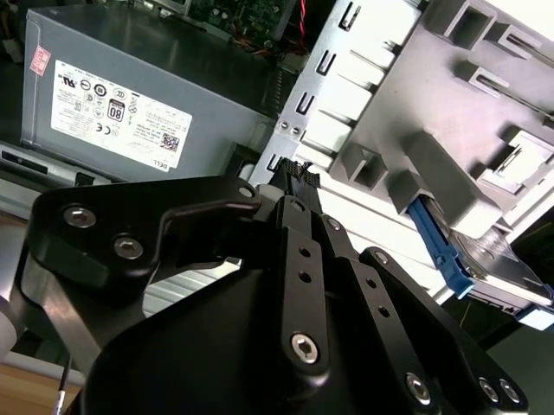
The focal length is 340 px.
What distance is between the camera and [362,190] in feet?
1.28

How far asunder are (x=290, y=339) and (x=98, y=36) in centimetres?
19.2

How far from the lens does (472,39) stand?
273 mm

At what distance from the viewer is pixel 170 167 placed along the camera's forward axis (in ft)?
0.70

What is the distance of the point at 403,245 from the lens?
441 mm

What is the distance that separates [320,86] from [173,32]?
5.75 inches

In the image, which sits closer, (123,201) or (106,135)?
(123,201)

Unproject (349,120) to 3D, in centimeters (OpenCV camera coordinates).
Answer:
(7.6, -8.9, 35.4)

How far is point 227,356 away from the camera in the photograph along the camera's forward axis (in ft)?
0.21

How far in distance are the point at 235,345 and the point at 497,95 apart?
340 mm

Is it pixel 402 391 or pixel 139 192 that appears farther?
pixel 139 192

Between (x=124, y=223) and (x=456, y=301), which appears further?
(x=456, y=301)

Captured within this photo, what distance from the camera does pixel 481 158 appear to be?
0.36 meters

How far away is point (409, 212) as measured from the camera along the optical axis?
1.170 ft

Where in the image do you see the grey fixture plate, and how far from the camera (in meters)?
(450, 113), 0.340 meters

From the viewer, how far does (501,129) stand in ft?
1.13

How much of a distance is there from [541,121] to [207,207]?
38.3 cm

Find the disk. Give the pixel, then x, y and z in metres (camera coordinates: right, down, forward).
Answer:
(493, 271), at (0.177, 0.053, 0.275)

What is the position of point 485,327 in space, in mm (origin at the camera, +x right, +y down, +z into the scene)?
(1059, 614, 1711)
